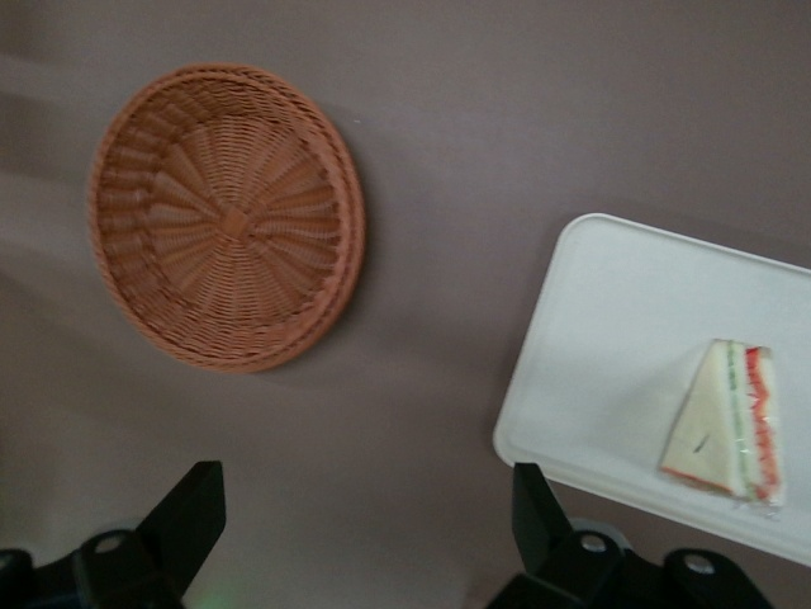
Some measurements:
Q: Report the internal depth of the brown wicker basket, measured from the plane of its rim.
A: approximately 0.05 metres
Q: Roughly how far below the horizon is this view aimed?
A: approximately 77°
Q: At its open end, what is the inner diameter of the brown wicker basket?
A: approximately 0.27 metres
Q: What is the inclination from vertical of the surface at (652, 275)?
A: approximately 90°
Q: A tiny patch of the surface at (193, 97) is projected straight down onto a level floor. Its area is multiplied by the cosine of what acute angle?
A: approximately 60°
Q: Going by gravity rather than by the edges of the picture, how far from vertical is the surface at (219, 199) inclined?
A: approximately 88°
